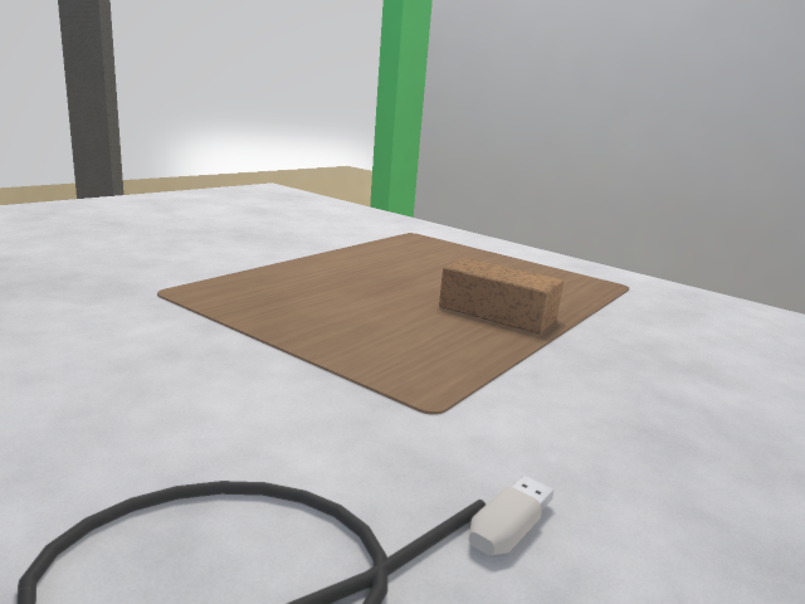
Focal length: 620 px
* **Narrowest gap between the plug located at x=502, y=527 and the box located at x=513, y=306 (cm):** 16
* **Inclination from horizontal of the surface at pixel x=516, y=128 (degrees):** 90
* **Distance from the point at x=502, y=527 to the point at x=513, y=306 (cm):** 20
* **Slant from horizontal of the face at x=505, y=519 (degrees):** 1
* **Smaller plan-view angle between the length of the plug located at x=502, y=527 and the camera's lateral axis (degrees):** 52
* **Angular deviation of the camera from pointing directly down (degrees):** 71
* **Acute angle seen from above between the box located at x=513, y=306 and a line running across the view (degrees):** 31
